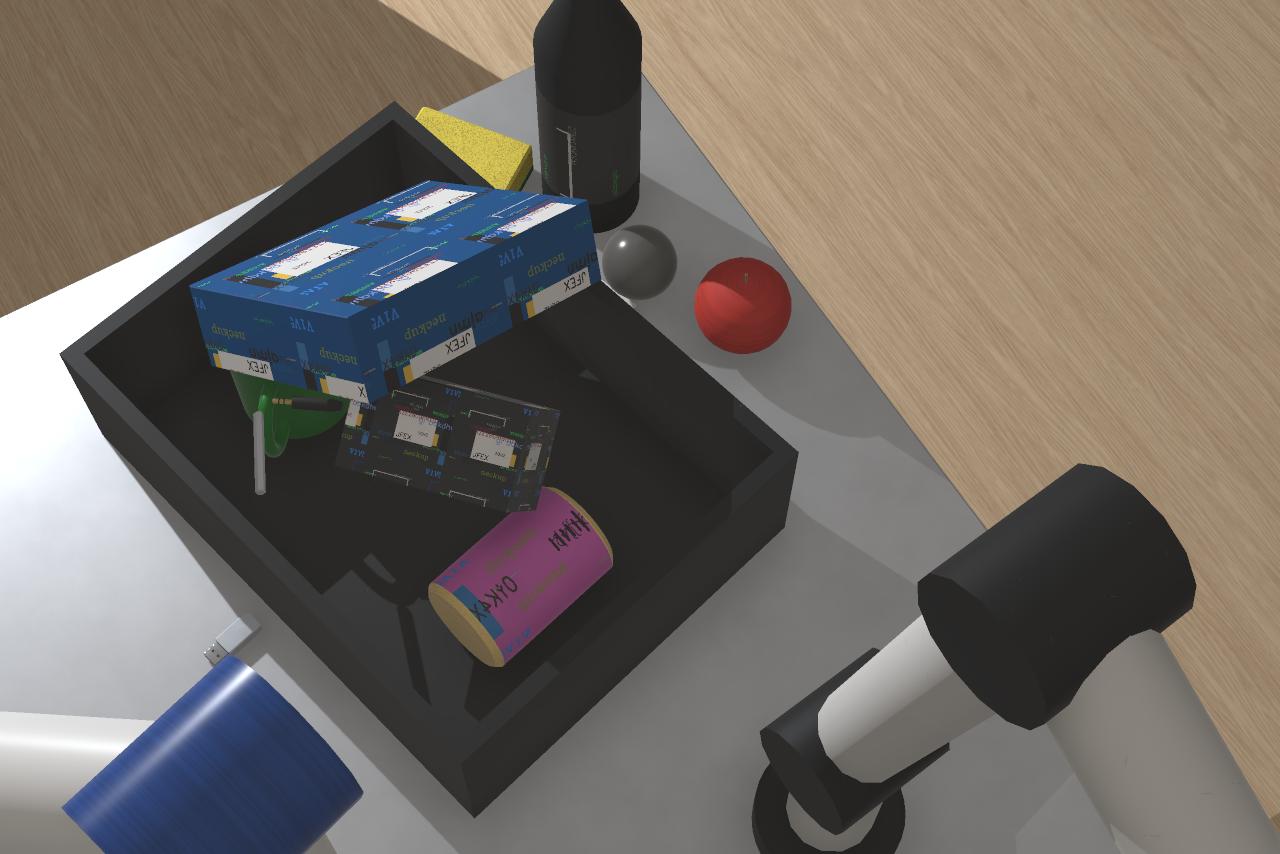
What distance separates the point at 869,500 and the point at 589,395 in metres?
0.219

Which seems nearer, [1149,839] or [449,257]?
[1149,839]

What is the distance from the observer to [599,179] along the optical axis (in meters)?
1.394

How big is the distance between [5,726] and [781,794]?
0.576m

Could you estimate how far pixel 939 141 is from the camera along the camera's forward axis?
2.253 meters

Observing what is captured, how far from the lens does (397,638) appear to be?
129.8 centimetres

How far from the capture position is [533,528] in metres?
1.257

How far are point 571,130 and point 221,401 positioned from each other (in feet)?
1.066

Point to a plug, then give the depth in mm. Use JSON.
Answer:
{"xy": [234, 638], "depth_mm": 1292}

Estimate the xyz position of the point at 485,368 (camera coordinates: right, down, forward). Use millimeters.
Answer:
(-115, -43, 1397)

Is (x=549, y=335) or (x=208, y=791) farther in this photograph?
(x=549, y=335)

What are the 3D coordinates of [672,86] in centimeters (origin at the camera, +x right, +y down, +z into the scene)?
(3.9, -41.4, 228.7)

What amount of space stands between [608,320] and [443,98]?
1.048 metres

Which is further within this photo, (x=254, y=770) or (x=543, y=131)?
(x=543, y=131)

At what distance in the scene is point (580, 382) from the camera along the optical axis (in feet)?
4.567

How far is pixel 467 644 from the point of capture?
4.201ft

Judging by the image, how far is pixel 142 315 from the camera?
1.287 m

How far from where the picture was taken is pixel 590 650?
1182mm
